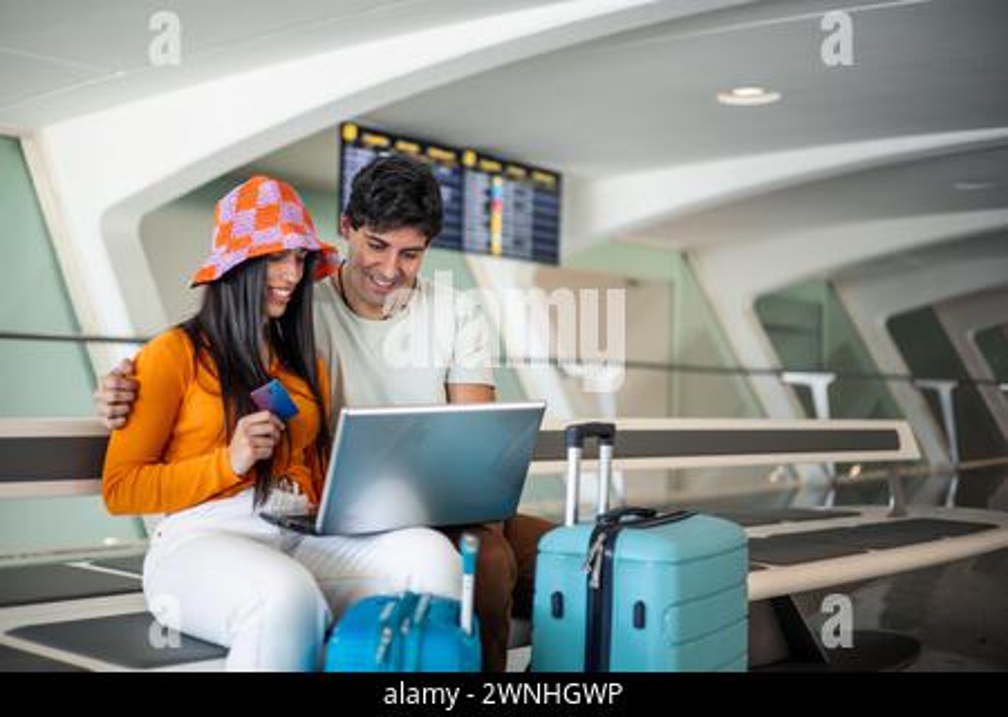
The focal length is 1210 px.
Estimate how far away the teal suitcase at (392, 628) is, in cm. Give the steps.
Edges: (328, 637), (479, 637)
Real span ~ 24.9 cm
Span in the image = 479 - 328 = 151 px
Distance from the camera = focal length * real span / span in the image = 1210 * 24.9 / 151 = 199.5 cm
